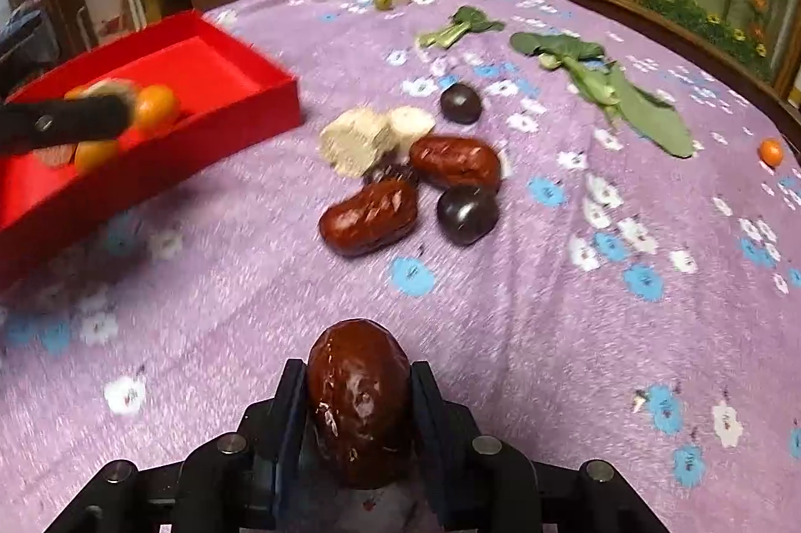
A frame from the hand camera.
answer left or right: which way must the orange at (x=155, y=103) move to be horizontally centred in the image? Return JSON.
Answer: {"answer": "right"}
Horizontally in the photo, is the path from the orange at (x=155, y=103) to the wrinkly brown fruit at (x=357, y=365) to the right or to the left? Return JSON.
Answer: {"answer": "right"}
Given a 0.5 inches finger opening, is the wrinkly brown fruit at (x=357, y=365) narrow enough? Return JSON.
Answer: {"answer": false}
Taking the orange at (x=155, y=103) as the reference point, is the dark round fruit at (x=465, y=210) to the right or to the left in the picture? Return JSON.
Answer: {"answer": "right"}
From the camera's view, to reach the dark round fruit at (x=465, y=210), which way must the red tray at (x=37, y=216) travel horizontally? Return JSON.
Answer: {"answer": "right"}
Which direction on screen, down or up, brings the orange at (x=155, y=103) to the red tray at (x=37, y=216)? Return JSON.
Answer: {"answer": "down"}
The orange at (x=155, y=103) is the target. Does the wrinkly brown fruit at (x=357, y=365) need to go farther from the camera or closer to it to reach it? Answer with one word. Return JSON.
Answer: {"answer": "farther"}
